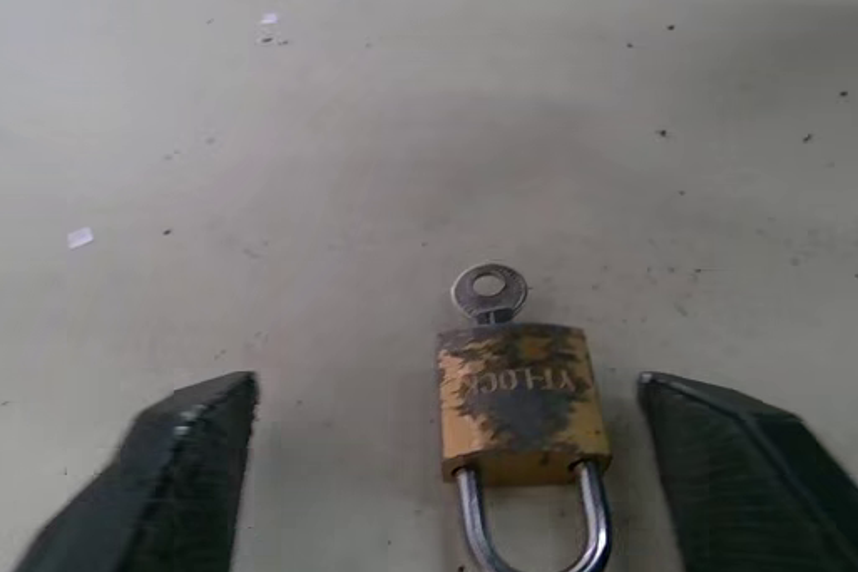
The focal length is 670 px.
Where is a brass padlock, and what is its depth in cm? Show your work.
Location: (519, 400)
Edges: (442, 434), (603, 429)
Span in the image = √((603 − 442)² + (434 − 429)²) = 161 px
Physical span ≈ 2.2 cm
Distance = focal length × physical span / span in the image = 670 × 2.2 / 161 = 9.2 cm
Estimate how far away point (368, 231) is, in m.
0.13
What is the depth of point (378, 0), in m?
0.18
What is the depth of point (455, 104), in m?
0.15
